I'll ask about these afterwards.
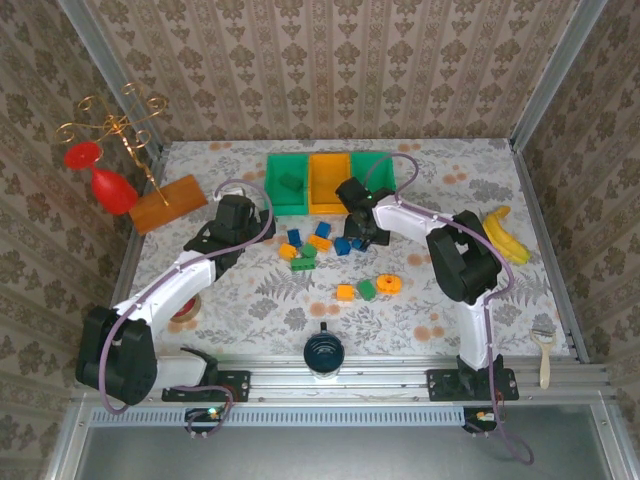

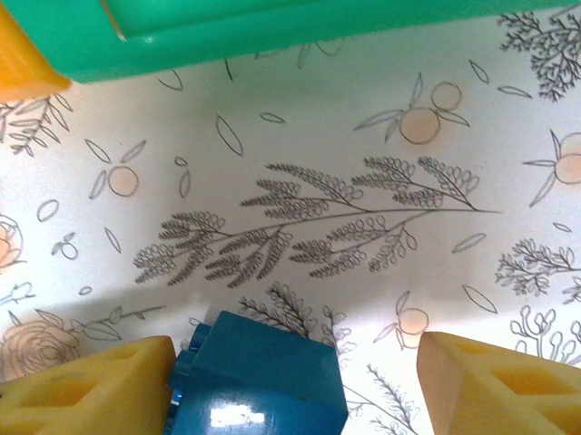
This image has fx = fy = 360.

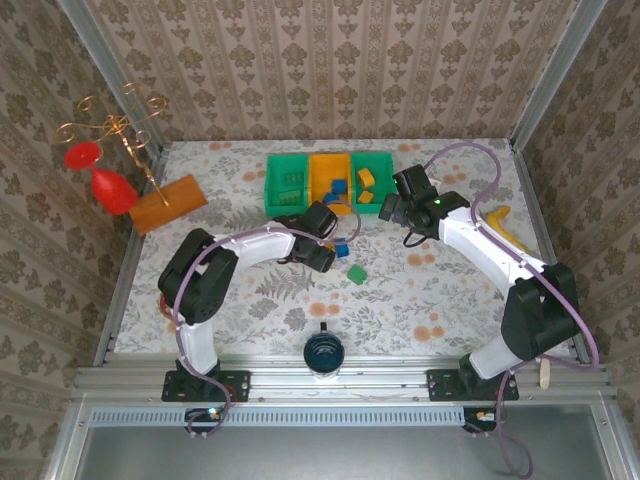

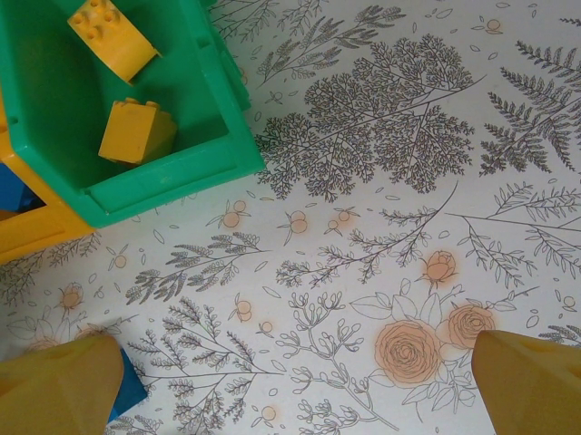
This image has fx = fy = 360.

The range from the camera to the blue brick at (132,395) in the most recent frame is 0.234 m.
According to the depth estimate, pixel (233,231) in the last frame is 0.246 m from the camera.
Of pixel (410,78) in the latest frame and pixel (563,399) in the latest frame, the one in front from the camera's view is pixel (563,399) in the latest frame.
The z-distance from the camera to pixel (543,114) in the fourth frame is 0.218 m.
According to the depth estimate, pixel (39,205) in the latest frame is 0.246 m from the camera.
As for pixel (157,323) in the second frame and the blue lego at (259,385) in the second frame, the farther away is pixel (157,323) in the second frame.
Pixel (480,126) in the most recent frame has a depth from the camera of 0.224 m.
